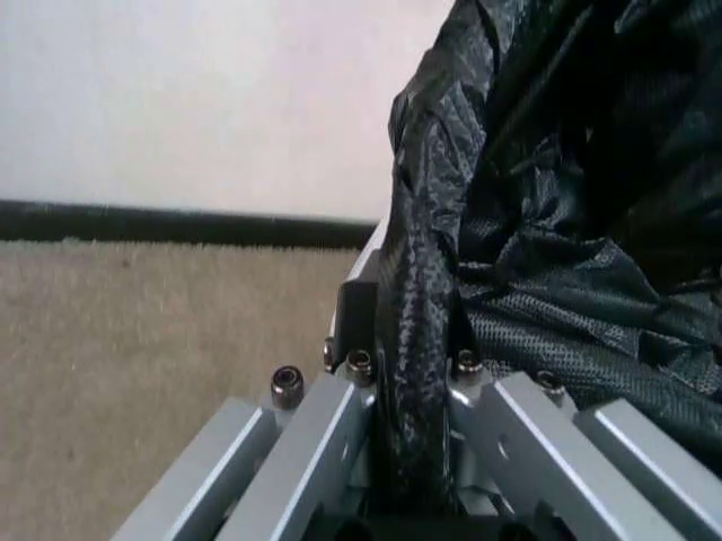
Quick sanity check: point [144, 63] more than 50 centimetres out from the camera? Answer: No
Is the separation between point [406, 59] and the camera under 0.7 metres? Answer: Yes
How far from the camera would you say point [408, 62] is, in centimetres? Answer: The depth is 47.7 centimetres.
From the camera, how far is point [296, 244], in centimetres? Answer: Maybe 62.7 centimetres.
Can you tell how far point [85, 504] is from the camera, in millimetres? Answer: 382 millimetres or so.
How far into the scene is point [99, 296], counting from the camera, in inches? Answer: 19.3 inches from the camera.
